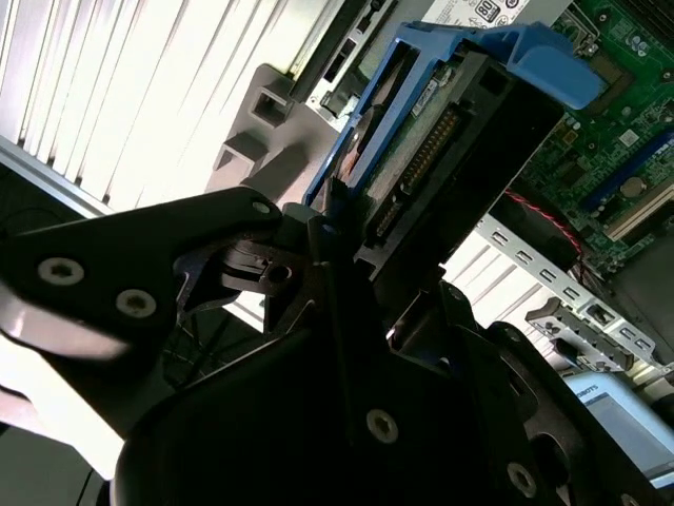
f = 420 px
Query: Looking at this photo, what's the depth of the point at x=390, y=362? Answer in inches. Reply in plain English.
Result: The point at x=390, y=362 sits 3.2 inches from the camera.
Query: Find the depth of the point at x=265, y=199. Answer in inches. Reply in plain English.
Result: The point at x=265, y=199 appears at a camera distance of 4.5 inches.
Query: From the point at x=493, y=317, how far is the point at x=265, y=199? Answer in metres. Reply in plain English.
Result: Between the point at x=493, y=317 and the point at x=265, y=199, the distance is 0.458 metres.
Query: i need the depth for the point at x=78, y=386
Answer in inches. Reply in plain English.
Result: The camera sees the point at x=78, y=386 at a depth of 2.5 inches.
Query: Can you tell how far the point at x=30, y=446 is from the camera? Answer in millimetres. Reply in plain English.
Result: The camera is separated from the point at x=30, y=446 by 1036 millimetres.
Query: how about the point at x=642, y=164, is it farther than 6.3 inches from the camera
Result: yep
